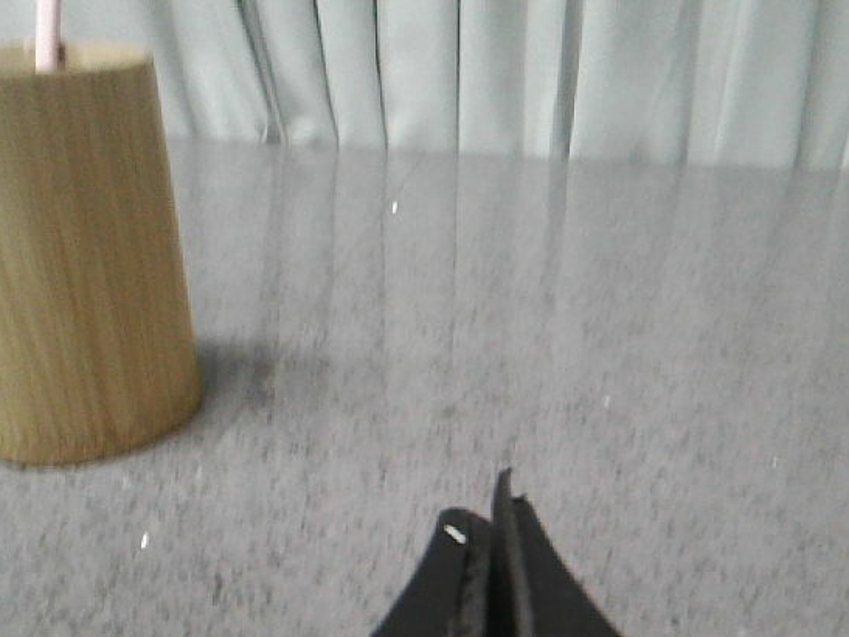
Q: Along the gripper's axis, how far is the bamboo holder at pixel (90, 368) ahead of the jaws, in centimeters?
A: about 14.2 cm
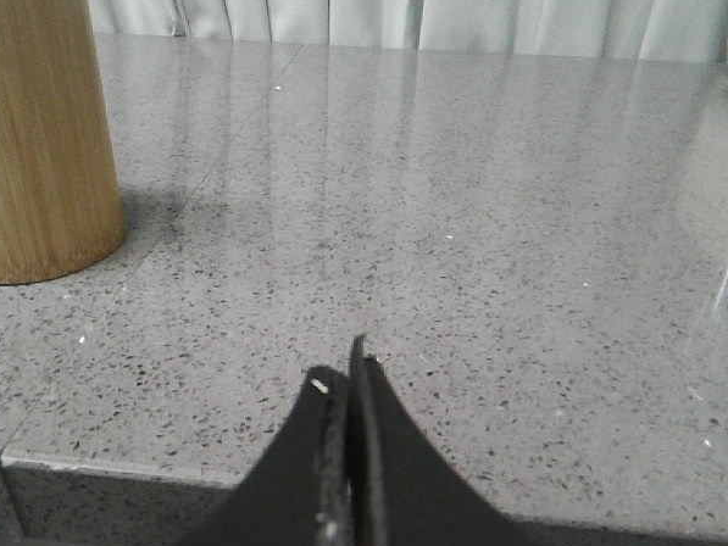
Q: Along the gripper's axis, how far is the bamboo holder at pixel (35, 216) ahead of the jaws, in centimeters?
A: about 14.5 cm
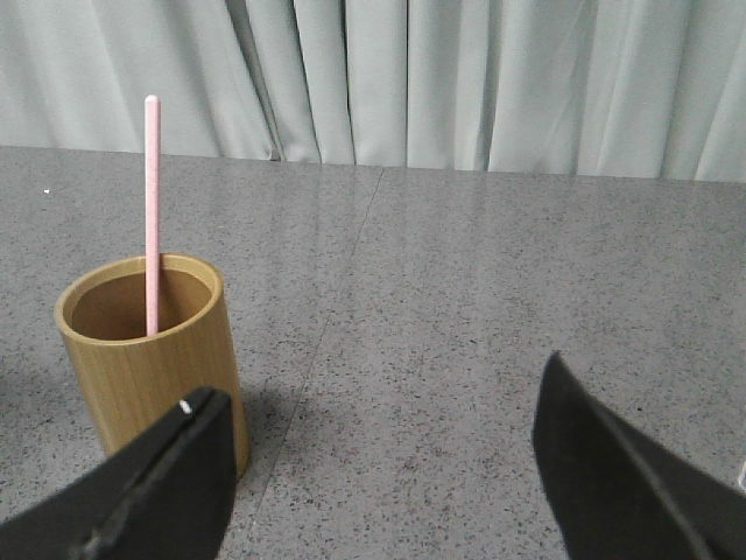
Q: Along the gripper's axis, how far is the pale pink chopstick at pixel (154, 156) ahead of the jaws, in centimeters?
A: about 20.6 cm
